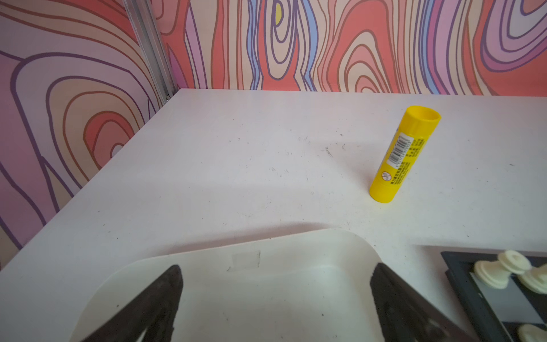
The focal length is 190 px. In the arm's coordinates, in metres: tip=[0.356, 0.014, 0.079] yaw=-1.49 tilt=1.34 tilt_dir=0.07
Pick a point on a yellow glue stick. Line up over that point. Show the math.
Yellow glue stick: pixel (420, 119)
Going straight down, the gripper lands at: (271, 320)
Gap right in the picture ~ 0.117 m
Gap up in the picture ~ 0.098 m
Picture right, in the arm's axes = (cos(yaw), sin(yaw)) = (cos(-1.49), sin(-1.49)) = (0.081, -0.997)
Picture up, in the arm's axes = (-sin(yaw), cos(yaw)) = (0.997, 0.081)
Move = gap right * picture right + gap up * picture up = 0.117 * (0.081, -0.997) + 0.098 * (0.997, 0.081) = (0.107, -0.109) m
Target = tip + move = (0.356, 0.014) + (0.107, -0.109) = (0.463, -0.095) m
Distance to move = sqrt(0.107**2 + (-0.109)**2) = 0.153 m
Lined up before moving (within 0.02 m)? 0.153 >= 0.02, so no
